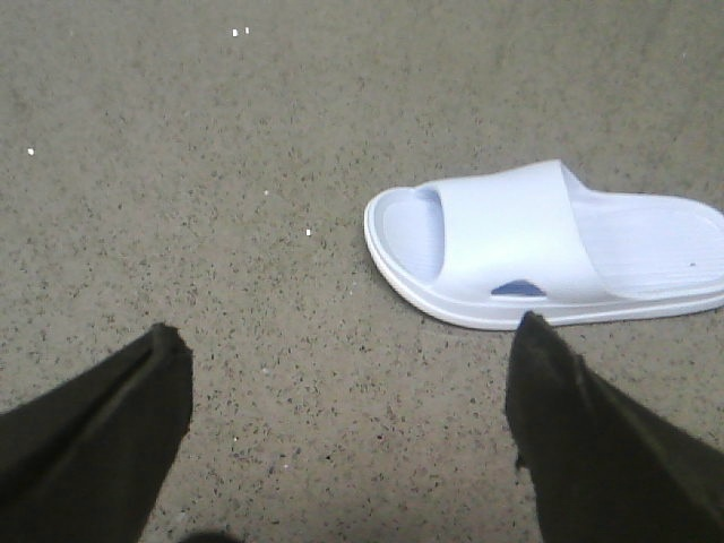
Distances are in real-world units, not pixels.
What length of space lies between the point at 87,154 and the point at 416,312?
0.27 meters

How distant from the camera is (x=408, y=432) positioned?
29.6 cm

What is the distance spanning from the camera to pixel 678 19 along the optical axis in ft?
1.81

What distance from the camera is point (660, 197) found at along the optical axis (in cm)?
36.7

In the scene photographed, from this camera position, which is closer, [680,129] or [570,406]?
[570,406]

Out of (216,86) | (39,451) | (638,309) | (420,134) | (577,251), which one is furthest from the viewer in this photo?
(216,86)

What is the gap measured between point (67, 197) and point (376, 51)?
0.29 m

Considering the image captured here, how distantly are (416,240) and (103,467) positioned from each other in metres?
0.28

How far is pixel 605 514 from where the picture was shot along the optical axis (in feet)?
0.27

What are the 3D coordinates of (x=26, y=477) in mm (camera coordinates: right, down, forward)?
(-38, 26, 63)

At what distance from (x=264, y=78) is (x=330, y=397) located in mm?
295

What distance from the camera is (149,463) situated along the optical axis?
0.301ft

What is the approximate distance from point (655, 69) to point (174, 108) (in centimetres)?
41.9

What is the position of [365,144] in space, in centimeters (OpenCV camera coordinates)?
(0.2, -8.0, 43.2)

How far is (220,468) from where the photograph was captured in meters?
0.28

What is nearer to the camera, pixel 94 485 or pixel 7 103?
pixel 94 485

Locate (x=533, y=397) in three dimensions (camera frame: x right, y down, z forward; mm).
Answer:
(31, 28, 103)

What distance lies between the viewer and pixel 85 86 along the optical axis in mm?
467

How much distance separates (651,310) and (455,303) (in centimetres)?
11.7

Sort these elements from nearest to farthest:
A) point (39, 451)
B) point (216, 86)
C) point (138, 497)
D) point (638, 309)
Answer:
point (39, 451) < point (138, 497) < point (638, 309) < point (216, 86)

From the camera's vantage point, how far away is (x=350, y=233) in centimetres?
37.8

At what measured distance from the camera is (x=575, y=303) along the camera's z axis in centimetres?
31.9

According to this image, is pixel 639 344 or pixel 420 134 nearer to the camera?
pixel 639 344
